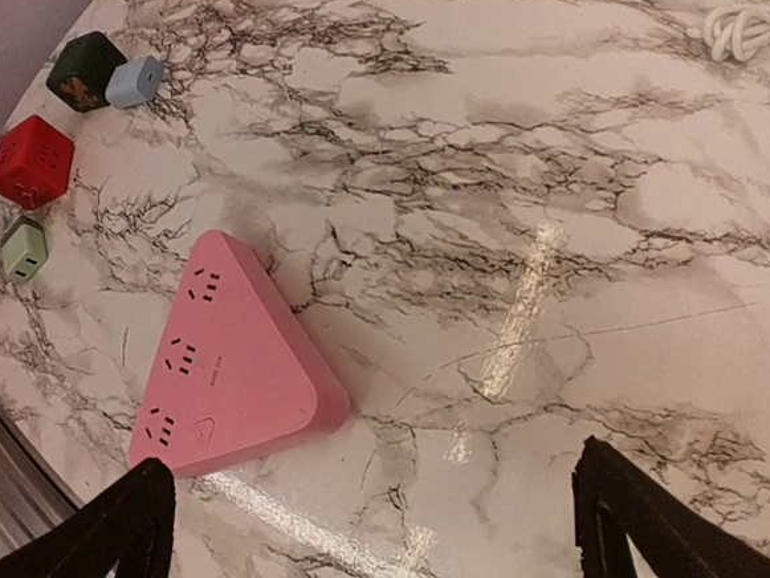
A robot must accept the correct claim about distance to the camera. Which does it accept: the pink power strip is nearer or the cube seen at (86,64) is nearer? The pink power strip is nearer.
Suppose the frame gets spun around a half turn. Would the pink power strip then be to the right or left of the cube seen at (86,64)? Left.
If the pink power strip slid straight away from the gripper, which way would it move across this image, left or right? Left.
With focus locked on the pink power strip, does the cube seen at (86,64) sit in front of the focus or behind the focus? Behind the focus.
